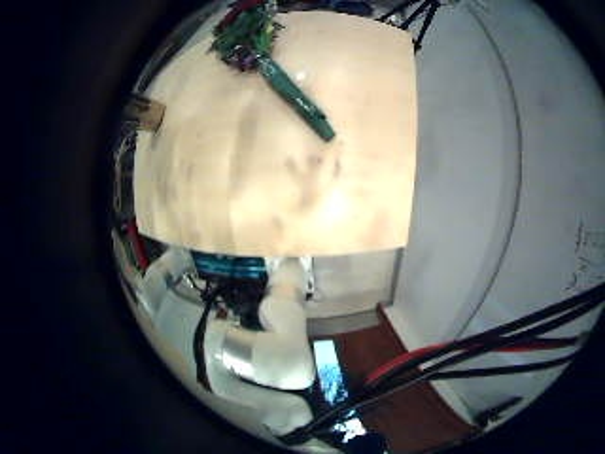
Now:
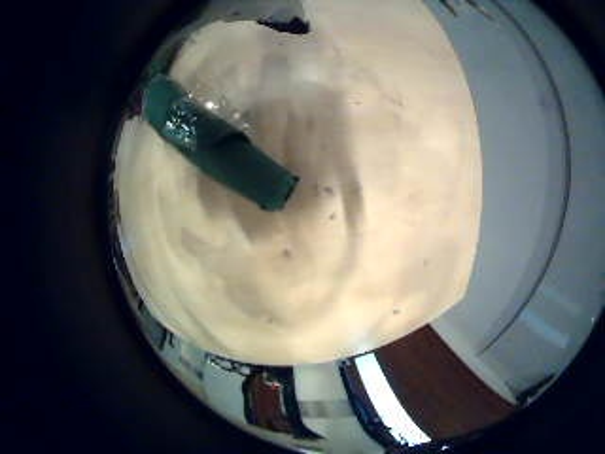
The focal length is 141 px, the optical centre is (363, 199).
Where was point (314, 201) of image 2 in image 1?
[337, 145]
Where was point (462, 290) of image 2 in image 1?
[403, 236]
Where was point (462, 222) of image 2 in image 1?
[399, 180]
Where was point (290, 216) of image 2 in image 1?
[328, 147]
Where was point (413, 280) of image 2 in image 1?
[368, 199]
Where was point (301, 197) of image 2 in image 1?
[334, 142]
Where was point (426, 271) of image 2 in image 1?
[376, 197]
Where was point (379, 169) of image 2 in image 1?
[362, 142]
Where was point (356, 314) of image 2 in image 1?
[336, 206]
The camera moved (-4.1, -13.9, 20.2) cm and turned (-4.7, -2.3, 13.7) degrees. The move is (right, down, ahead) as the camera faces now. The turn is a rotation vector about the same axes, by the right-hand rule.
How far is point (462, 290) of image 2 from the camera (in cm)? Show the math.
In image 1: (403, 236)
Lens distortion: too large to triangulate
Estimated depth ≈ 21.9 cm
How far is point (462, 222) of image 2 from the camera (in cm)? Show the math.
In image 1: (399, 180)
Lens distortion: too large to triangulate
Estimated depth ≈ 17.1 cm
